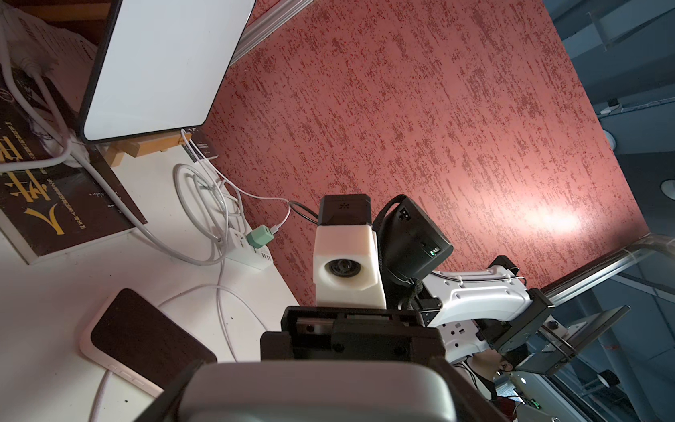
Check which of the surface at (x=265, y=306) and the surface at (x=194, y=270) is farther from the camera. the surface at (x=265, y=306)
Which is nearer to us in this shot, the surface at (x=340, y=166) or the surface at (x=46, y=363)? the surface at (x=46, y=363)
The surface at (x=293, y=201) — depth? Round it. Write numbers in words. seventy-eight centimetres
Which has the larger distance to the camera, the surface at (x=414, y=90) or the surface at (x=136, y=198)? the surface at (x=414, y=90)
